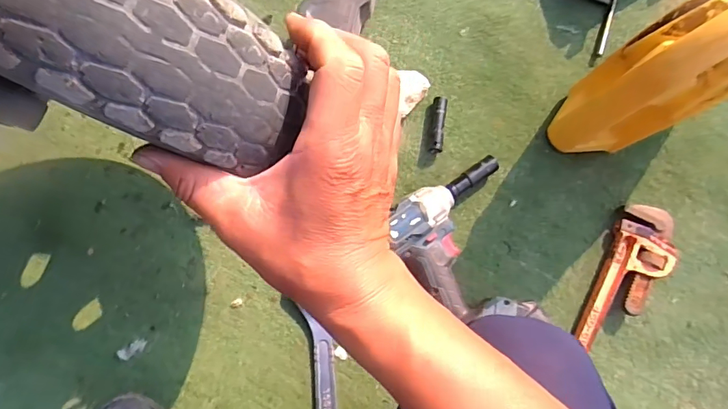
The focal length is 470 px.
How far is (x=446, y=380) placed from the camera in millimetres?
254

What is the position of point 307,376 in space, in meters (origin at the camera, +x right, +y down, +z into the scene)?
(-0.072, 0.219, 0.601)

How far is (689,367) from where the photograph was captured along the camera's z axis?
646 mm

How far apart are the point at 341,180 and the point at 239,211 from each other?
2.15 inches

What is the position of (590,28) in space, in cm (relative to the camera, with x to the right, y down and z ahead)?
(34.6, -26.9, 72.0)

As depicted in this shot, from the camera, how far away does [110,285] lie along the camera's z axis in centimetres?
62.5

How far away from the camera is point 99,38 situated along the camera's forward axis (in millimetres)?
170

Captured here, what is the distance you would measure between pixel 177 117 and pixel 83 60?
0.041m

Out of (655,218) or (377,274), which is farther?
(655,218)

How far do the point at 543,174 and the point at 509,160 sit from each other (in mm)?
50

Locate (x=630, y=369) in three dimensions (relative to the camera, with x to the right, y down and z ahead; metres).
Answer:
(0.357, 0.222, 0.631)

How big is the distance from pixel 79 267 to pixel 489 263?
54.5 cm

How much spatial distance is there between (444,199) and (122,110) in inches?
18.29

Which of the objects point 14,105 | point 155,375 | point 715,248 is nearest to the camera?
point 14,105

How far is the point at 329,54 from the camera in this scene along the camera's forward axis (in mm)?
225

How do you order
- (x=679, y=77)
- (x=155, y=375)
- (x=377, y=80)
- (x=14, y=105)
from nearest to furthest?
(x=377, y=80), (x=14, y=105), (x=679, y=77), (x=155, y=375)

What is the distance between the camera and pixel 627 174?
0.681 meters

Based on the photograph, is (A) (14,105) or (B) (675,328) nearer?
(A) (14,105)

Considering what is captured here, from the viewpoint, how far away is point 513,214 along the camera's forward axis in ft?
2.117

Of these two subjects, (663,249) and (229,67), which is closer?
(229,67)

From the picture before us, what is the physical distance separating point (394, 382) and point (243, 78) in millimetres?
176

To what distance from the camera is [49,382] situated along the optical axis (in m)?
0.601

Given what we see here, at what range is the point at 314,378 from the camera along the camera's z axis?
1.956ft
